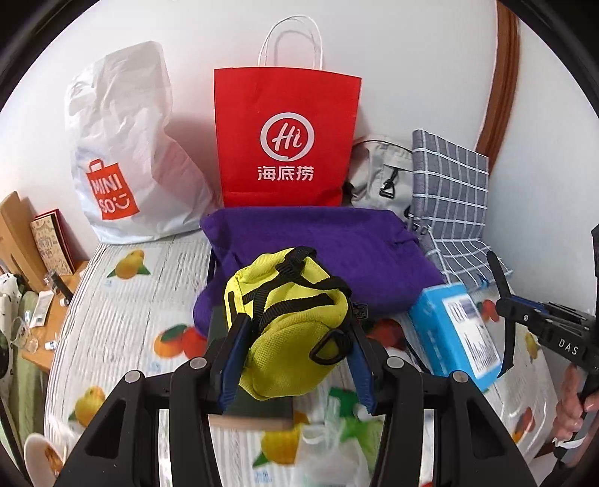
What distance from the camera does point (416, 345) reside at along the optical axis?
10.55 inches

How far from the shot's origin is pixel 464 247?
1.347 ft

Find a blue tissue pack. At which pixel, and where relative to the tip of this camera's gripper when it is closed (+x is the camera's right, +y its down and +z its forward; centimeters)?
[453,333], offset (18.9, 5.3, 8.7)

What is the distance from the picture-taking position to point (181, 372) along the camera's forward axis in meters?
0.07

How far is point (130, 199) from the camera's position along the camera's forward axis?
0.856ft

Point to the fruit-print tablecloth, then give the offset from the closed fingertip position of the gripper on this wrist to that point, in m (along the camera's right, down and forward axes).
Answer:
[124,322], offset (-0.238, 0.052, 0.114)

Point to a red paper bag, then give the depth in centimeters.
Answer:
(285, 139), 32.7 centimeters

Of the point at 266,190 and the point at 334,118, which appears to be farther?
the point at 266,190

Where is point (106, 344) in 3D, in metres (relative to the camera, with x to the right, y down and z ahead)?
(-0.256, 0.114, 0.216)

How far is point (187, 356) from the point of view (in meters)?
0.23

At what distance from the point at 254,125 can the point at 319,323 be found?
322 mm

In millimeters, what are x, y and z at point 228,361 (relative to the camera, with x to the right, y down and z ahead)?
(-25, 37, 77)

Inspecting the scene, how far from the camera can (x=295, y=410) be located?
0.21 meters

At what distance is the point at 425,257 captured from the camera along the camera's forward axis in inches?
13.52

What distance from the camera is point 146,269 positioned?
0.31m

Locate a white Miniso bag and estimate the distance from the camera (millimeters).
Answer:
(124, 150), 209 millimeters

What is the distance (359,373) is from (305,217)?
34.1 centimetres

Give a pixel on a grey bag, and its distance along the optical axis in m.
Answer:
(378, 176), 0.415 m

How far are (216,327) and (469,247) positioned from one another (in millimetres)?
525

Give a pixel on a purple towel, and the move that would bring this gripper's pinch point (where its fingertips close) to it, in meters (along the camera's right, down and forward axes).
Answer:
(362, 256), offset (0.111, -0.041, 0.242)

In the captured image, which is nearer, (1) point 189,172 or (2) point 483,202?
(1) point 189,172
